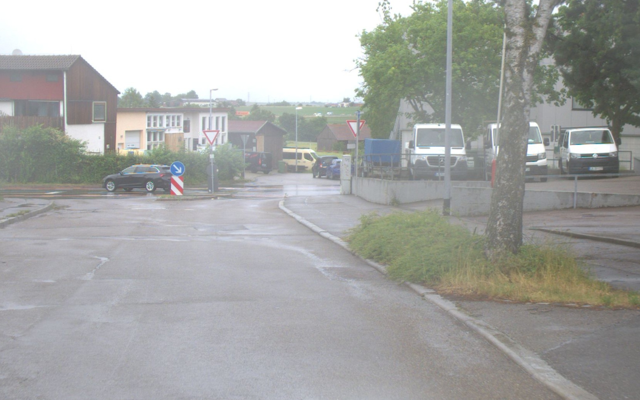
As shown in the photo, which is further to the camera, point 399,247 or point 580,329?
point 399,247

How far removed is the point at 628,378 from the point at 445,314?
4390 millimetres

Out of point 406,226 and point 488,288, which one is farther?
point 406,226

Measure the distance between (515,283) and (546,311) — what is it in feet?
5.87

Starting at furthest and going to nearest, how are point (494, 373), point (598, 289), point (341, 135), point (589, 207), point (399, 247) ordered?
point (341, 135) → point (589, 207) → point (399, 247) → point (598, 289) → point (494, 373)

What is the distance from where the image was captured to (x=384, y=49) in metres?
58.8

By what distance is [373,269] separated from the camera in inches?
743

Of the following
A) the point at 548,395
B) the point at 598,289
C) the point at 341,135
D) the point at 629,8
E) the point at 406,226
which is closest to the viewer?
the point at 548,395

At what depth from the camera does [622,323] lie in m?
11.9

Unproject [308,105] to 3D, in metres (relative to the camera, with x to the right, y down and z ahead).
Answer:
(-0.47, -4.02, 56.95)

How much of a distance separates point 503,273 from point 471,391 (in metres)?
6.00

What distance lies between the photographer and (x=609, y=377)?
9368mm

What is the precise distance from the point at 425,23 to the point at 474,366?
153ft

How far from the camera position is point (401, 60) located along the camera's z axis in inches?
2140

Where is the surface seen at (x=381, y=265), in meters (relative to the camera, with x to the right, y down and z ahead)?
(0.91, 0.96, 19.50)

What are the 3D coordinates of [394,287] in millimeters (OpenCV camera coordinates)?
(914, 1056, 16198)

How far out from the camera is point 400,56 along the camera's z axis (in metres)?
54.5

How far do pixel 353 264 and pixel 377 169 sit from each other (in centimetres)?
2911

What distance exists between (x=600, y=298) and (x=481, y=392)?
4727mm

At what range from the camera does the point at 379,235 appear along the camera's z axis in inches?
847

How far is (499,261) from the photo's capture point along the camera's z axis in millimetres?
15447

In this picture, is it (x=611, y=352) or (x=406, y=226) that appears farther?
(x=406, y=226)

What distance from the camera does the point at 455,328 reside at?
1247 cm
